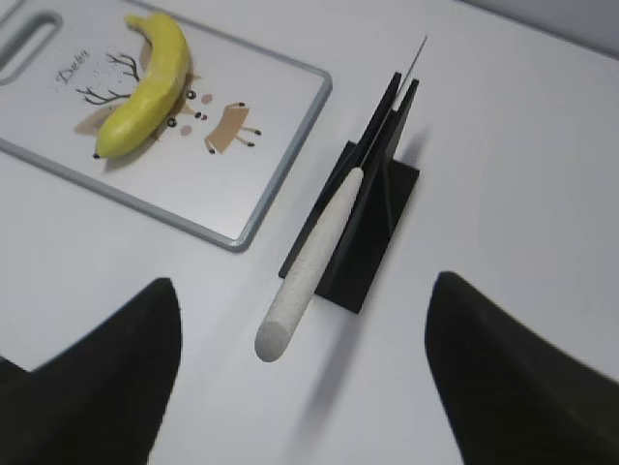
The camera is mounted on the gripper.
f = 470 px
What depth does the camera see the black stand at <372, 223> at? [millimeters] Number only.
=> 429
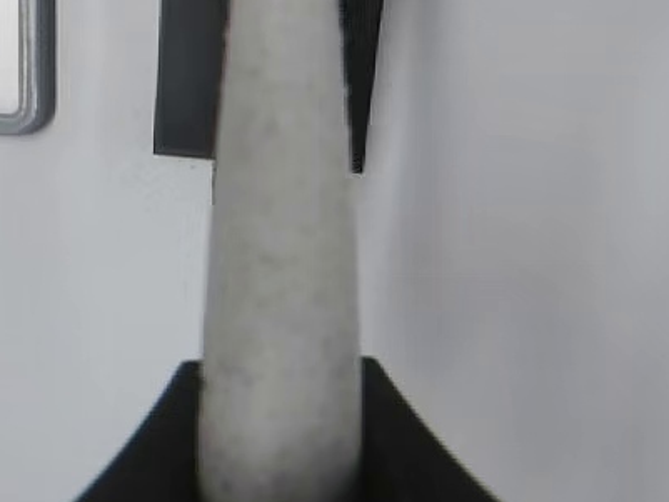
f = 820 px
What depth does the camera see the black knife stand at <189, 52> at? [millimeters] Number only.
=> 294
